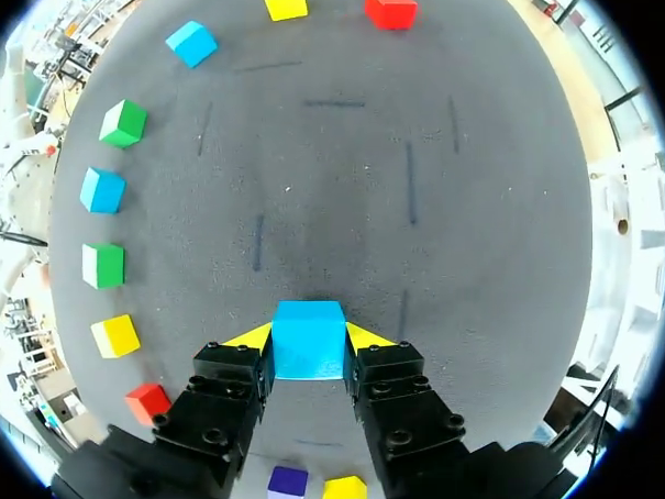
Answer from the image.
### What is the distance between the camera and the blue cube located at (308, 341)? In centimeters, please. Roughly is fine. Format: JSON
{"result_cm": 9}

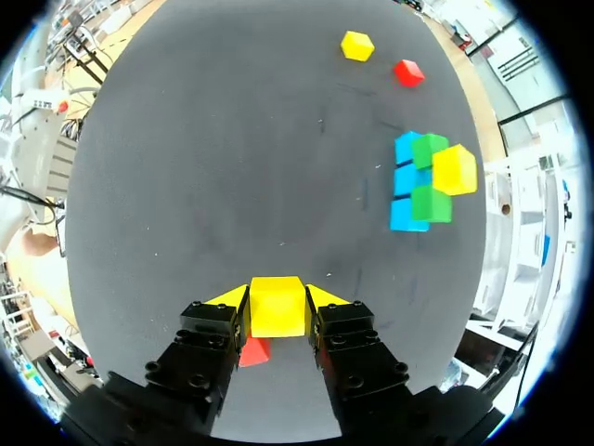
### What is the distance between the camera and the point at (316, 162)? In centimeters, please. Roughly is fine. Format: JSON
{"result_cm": 18}

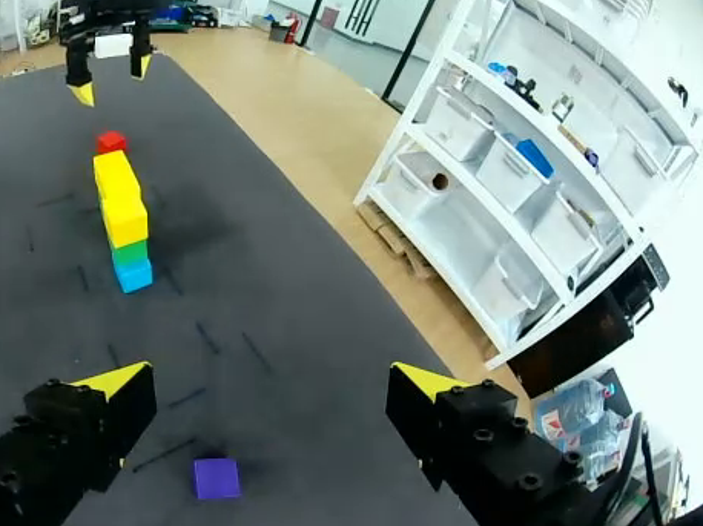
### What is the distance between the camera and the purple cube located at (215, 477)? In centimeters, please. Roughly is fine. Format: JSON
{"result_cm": 17}

